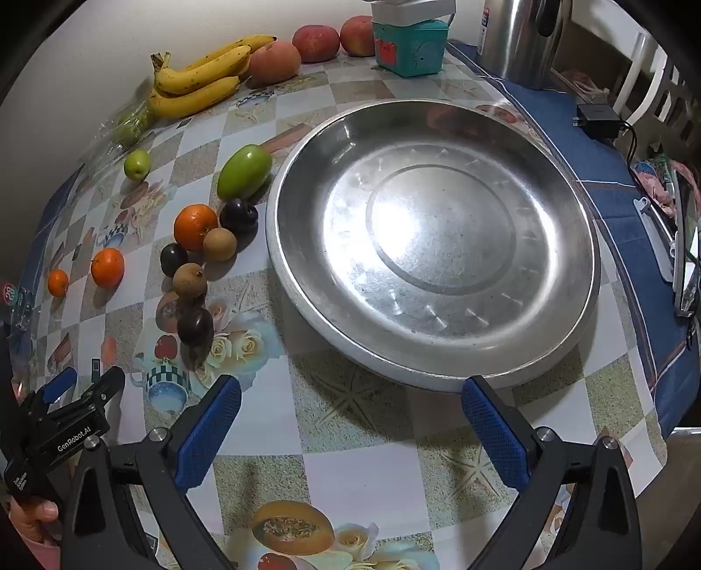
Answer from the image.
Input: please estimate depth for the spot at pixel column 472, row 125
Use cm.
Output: 18.5cm
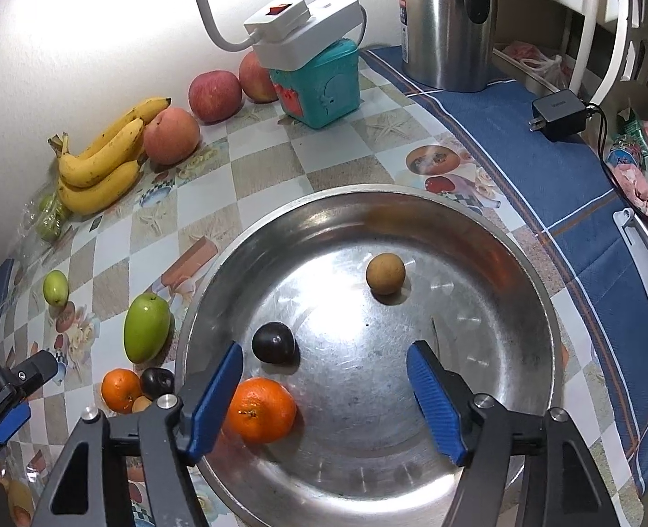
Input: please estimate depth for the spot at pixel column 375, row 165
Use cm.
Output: 24.3cm
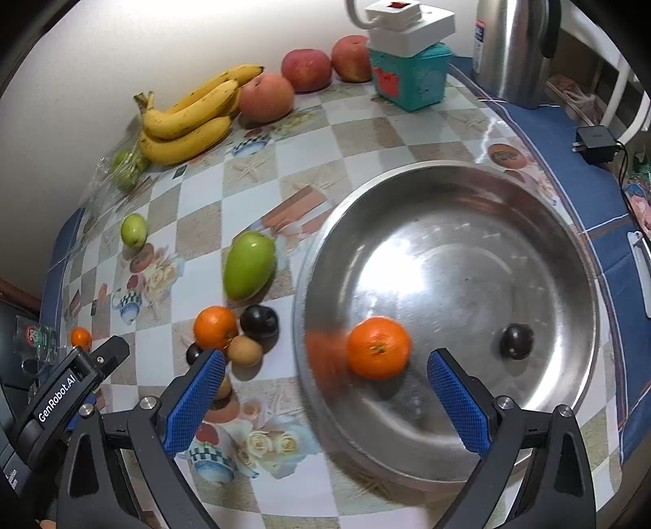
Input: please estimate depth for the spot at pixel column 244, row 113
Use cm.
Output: 25.9cm
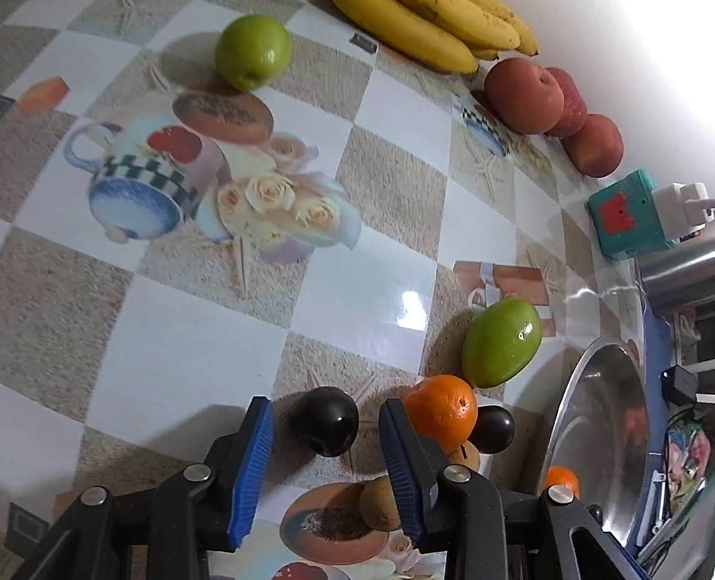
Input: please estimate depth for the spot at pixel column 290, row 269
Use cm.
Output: 14.9cm
